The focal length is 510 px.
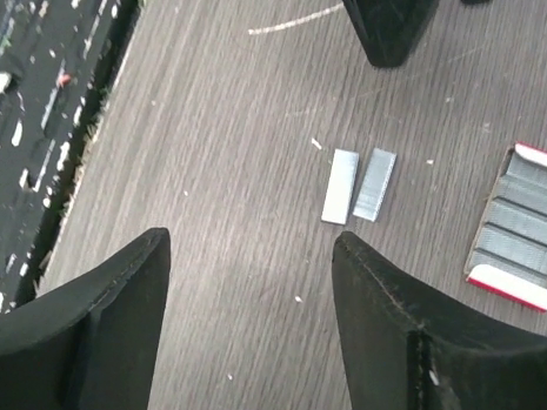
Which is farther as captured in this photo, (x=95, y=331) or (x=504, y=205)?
(x=504, y=205)

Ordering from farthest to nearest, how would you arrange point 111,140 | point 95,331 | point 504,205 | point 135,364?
point 111,140 → point 504,205 → point 135,364 → point 95,331

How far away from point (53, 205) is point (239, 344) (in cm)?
12.2

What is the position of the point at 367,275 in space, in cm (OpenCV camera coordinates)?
(1.9, 1.4, 10.6)

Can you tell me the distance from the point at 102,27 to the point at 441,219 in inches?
8.25

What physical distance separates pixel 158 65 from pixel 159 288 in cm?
17.7

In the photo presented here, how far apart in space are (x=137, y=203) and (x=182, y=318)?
0.063 m

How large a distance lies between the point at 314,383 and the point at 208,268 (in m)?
0.075

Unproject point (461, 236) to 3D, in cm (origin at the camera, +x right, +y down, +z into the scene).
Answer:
(9.2, 1.5, 25.2)

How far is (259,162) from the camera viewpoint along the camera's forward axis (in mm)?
263

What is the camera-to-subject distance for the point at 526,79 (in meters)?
0.261

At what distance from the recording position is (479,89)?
262mm

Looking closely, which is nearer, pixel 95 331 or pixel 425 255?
pixel 95 331

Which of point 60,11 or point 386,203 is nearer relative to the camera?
point 386,203

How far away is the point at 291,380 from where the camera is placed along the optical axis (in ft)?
0.810

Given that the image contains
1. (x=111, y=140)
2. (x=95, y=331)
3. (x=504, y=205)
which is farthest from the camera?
(x=111, y=140)

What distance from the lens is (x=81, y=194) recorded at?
10.48 inches

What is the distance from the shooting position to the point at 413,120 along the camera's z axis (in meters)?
0.261

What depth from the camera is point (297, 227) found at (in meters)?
0.257

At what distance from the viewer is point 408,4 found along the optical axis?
14.9cm

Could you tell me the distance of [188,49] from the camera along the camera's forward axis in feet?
0.899

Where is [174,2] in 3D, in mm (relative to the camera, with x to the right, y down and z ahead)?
(-56, -114, 279)

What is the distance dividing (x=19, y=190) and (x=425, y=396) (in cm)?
25.5
